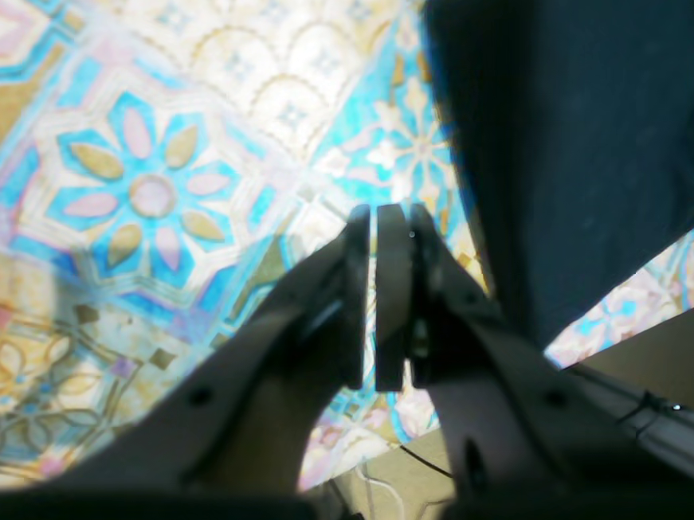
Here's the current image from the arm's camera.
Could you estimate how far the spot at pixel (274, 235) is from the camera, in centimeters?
Approximately 19.5 cm

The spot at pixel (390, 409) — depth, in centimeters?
Approximately 22.7 cm

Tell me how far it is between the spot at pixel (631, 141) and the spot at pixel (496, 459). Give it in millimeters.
Approximately 269 mm

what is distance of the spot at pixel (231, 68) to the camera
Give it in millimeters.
Approximately 179 mm

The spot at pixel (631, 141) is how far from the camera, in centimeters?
Approximately 25.7 cm

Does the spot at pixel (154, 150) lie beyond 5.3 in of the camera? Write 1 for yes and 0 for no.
1

